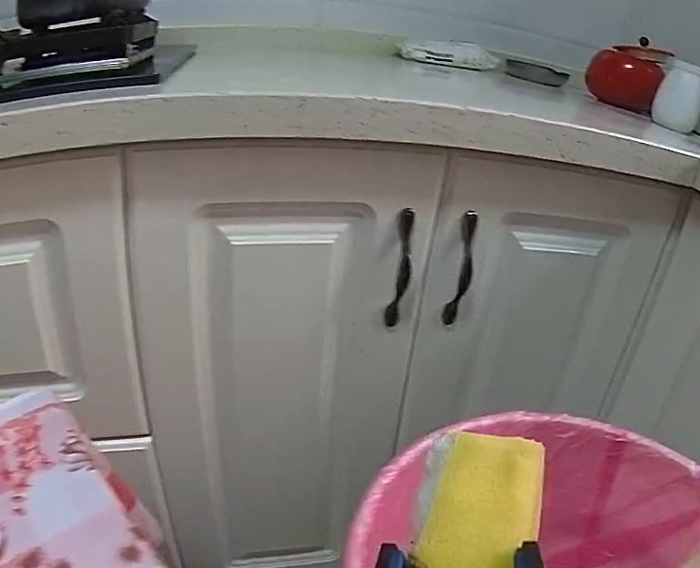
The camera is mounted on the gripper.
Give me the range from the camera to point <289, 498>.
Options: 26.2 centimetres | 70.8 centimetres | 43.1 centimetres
70.8 centimetres
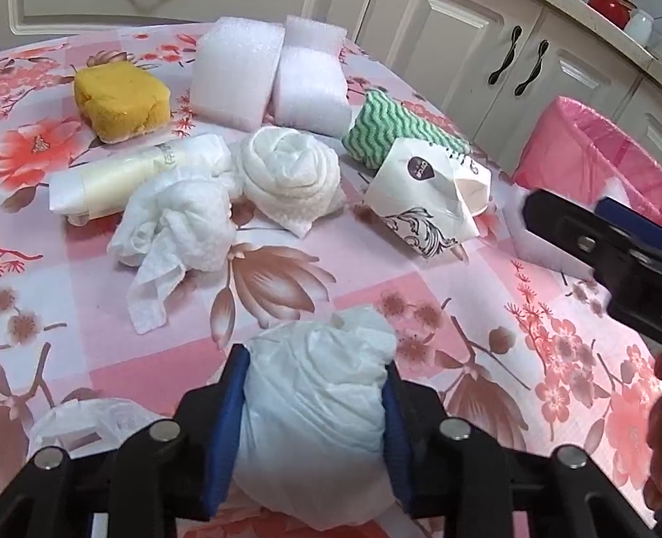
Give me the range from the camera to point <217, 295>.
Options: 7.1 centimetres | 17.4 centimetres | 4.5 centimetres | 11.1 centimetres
17.4 centimetres
